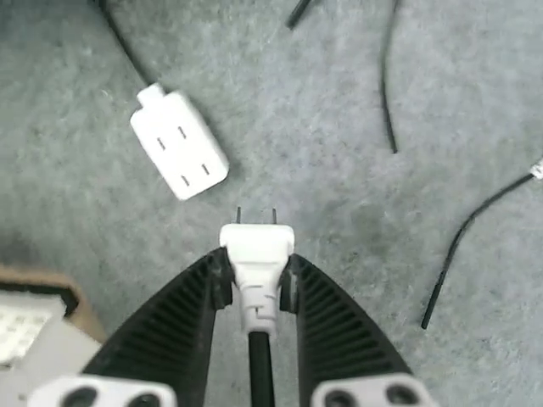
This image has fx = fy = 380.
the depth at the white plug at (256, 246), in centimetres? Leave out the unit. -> 11.5
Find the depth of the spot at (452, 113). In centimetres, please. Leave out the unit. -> 23.3
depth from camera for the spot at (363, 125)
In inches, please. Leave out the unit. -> 8.8
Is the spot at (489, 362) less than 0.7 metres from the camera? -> yes
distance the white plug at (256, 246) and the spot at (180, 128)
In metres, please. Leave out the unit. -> 0.096
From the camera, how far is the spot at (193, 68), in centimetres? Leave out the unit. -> 19.9
